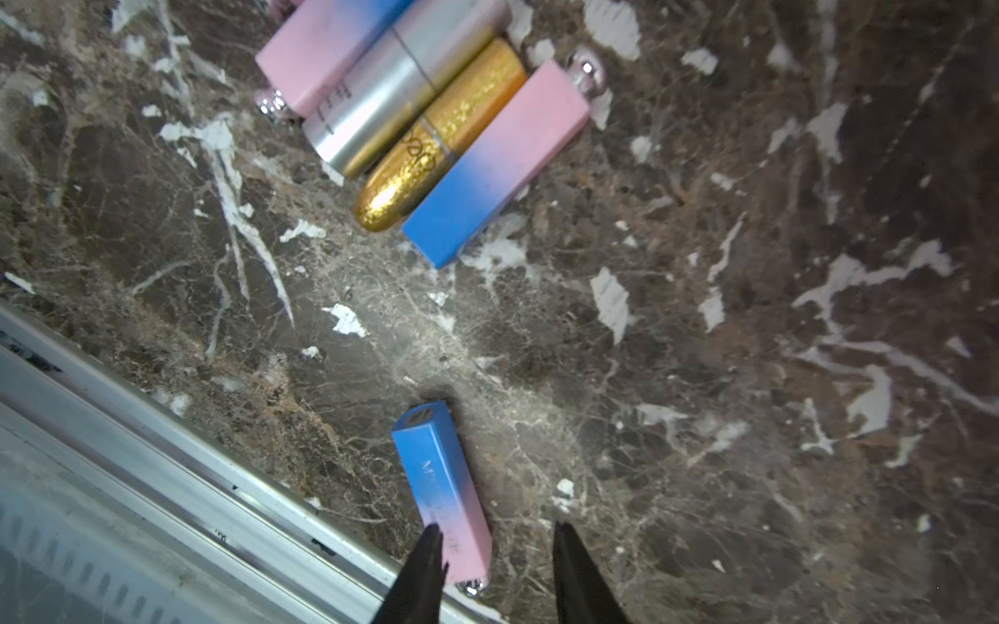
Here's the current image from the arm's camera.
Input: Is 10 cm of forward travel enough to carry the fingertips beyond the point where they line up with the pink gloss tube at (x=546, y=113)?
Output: Yes.
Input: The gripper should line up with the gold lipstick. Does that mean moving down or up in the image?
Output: Up.
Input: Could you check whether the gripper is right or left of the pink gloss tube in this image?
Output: Left.
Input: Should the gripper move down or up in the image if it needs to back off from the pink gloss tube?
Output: Down.
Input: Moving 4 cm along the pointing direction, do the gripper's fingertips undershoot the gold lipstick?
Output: Yes.
